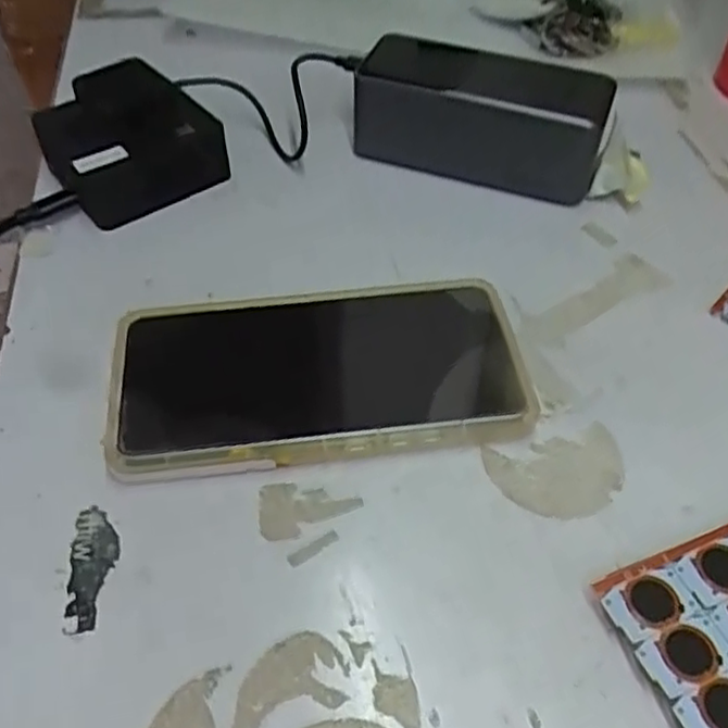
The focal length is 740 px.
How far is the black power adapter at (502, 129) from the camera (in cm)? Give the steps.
Endpoints: (353, 93), (604, 143)
True size ≈ 13.9 cm
Apparent size = sqrt((604 - 353)^2 + (143 - 93)^2) = 256 px
Depth = focal length * true size / apparent size = 740 * 13.9 / 256 = 40.2 cm
